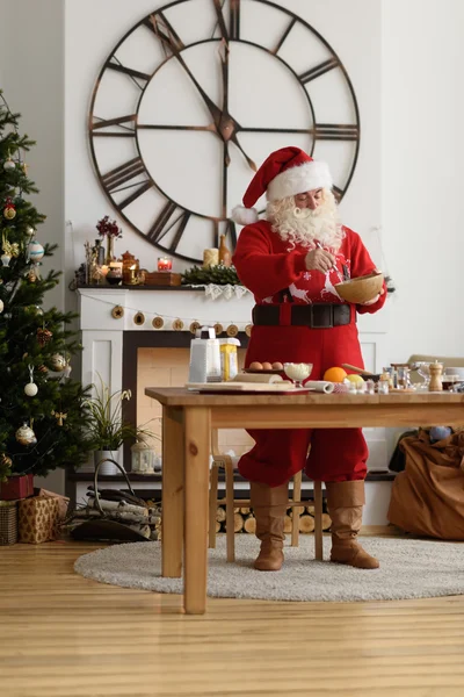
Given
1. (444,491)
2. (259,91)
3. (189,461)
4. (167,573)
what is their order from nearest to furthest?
(189,461), (167,573), (444,491), (259,91)

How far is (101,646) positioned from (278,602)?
29.2 inches

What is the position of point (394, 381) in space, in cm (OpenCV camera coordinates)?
(52, 10, 327)

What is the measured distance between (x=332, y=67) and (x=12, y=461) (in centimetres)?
275

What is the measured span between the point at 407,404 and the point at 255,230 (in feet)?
3.19

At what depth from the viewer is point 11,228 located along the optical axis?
15.5 ft

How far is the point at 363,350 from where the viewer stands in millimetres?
5504

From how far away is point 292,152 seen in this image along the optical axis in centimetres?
390

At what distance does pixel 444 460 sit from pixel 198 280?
154 centimetres

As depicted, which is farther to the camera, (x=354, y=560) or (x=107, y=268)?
(x=107, y=268)

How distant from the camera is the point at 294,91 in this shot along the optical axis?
18.5ft

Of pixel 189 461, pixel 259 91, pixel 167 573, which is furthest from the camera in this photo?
pixel 259 91

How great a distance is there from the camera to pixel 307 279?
3605 mm

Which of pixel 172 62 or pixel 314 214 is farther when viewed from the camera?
pixel 172 62

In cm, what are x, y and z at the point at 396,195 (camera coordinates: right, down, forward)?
(94, -88, 593)

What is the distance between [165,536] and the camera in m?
3.57

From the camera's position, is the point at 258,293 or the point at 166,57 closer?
the point at 258,293

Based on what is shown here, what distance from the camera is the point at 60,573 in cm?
377

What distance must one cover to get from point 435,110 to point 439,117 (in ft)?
0.15

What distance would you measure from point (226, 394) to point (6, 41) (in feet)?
11.4

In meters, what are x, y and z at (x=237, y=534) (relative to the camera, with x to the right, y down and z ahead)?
(0.02, 0.87, 4.81)

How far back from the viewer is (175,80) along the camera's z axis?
5566 mm

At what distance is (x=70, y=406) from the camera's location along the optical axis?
485 cm
